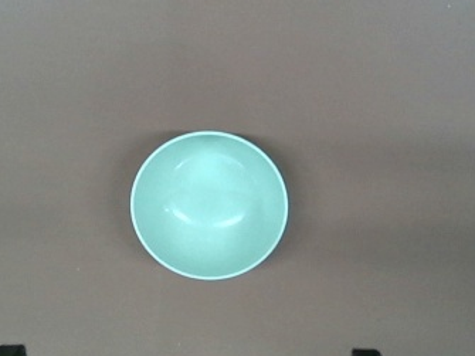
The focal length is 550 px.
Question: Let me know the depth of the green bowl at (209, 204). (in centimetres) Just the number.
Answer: 51.1

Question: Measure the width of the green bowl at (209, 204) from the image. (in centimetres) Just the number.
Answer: 13.9

